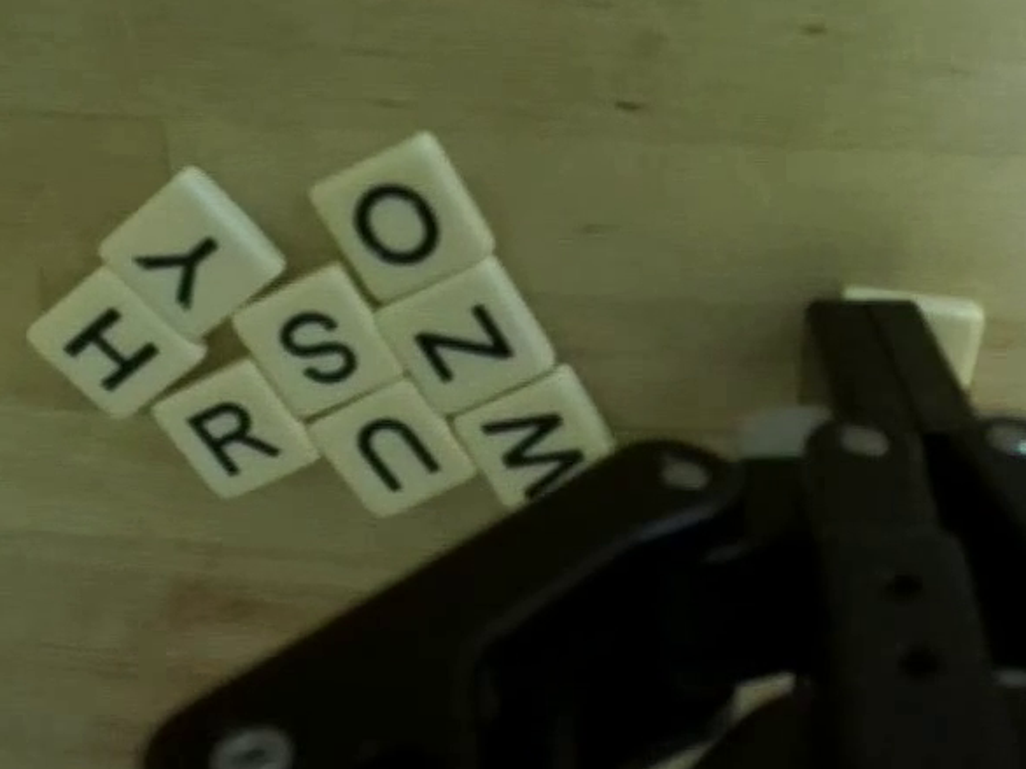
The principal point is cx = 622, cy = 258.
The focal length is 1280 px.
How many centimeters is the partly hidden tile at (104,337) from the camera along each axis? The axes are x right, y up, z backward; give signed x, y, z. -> [-7.2, -1.1, -17.8]
